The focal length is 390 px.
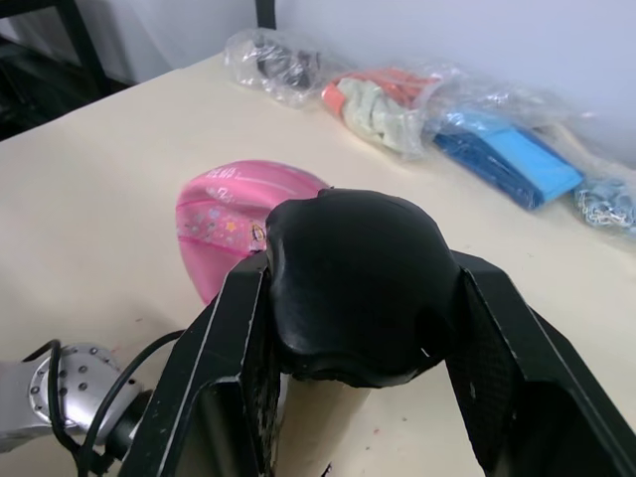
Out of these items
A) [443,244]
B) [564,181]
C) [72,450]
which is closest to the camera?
[443,244]

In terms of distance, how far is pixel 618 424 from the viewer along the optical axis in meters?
0.055

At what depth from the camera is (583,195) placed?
0.527 m

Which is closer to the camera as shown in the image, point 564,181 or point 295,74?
point 564,181

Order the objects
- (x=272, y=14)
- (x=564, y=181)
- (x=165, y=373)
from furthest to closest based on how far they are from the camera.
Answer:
(x=272, y=14), (x=564, y=181), (x=165, y=373)

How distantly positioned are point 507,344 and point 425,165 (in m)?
0.567

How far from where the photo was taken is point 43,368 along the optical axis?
0.900ft

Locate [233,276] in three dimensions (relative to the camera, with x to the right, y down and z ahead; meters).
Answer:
(-0.017, 0.008, 0.076)

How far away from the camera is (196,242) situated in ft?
1.245

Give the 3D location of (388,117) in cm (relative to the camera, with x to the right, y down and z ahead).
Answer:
(10.7, -18.2, 59.8)

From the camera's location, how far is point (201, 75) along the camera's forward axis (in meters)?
0.830

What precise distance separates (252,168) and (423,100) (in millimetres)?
386

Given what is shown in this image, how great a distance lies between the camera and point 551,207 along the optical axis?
534 mm

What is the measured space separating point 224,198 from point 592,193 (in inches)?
19.19

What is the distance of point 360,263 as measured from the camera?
0.073m

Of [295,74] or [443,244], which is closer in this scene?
[443,244]

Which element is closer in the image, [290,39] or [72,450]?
[72,450]

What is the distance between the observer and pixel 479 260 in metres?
0.081

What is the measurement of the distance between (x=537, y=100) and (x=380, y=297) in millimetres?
685

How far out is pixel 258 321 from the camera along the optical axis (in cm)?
6.9

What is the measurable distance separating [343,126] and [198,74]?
0.375 m

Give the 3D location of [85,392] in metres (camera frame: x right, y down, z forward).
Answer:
(-0.162, 0.108, 0.266)

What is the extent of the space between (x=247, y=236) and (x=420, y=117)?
0.358 m
